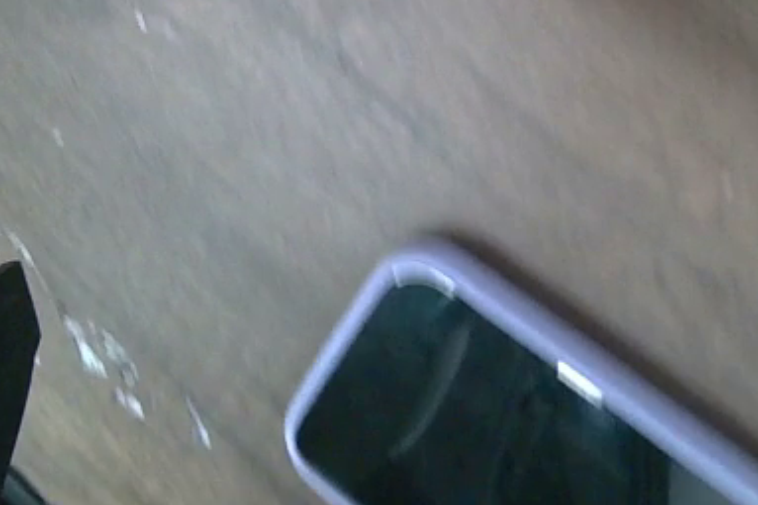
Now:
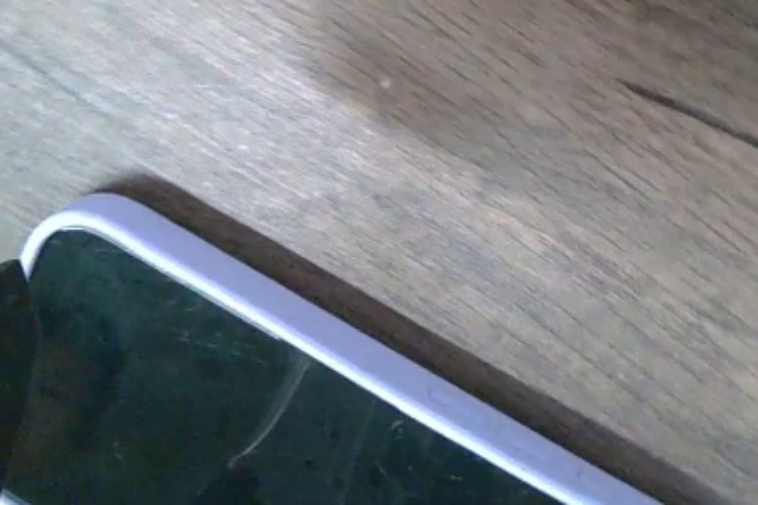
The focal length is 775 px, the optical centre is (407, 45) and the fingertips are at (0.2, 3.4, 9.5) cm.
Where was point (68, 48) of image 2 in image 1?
[431, 107]
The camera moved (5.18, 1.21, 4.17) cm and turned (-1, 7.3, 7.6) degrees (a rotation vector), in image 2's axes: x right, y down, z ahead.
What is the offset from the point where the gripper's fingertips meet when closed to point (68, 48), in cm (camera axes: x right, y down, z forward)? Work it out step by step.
Match in image 1: (431, 107)
Lens distortion: small
Corrected for the turn = (431, 107) rotated by (1, -7.3, -7.6) degrees = (339, 96)
Disparity in x = 339 - 68 = 271 px
Pixels from centre = 339 - 407 = -68 px
Depth = (focal length * move right - pixels from centre * move ahead) / disparity = (775 * 5.18 - (-68) * 4.17) / 271 = (4014.5 - (-283.56)) / 271 = 4298.06 / 271 = 15.9 cm
Right of the camera = (x - centre x) * depth / focal length = (68 - 407) * 15.9 / 775 = -7.0 cm
Down from the camera = (y - centre y) * depth / focal length = (48 - 45) * 15.9 / 775 = 0.1 cm
From the fingertips = (right, down, depth) - fingertips = (-7.0, 0.1, 15.9) - (0.2, 3.4, 9.5) = (-7.2, -3.3, 6.4) cm
Between the fingers? no
